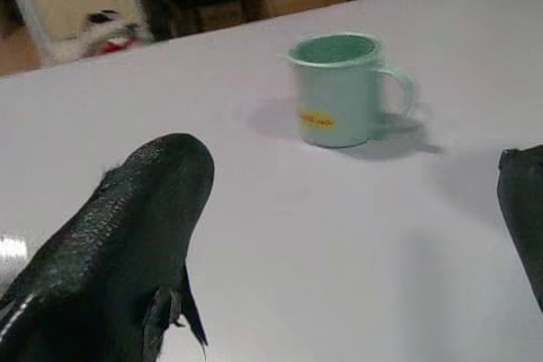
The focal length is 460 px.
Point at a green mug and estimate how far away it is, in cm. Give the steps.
Pixel: (339, 69)
Edge pixels: (298, 97), (411, 80)
Apparent size = √((411 - 298)² + (97 - 80)²) = 114 px
Real size ≈ 8.9 cm
Distance from the camera = focal length × real size / apparent size = 460 × 8.9 / 114 = 35.9 cm
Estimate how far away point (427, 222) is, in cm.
28.8
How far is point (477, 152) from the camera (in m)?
0.351
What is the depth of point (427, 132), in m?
0.384
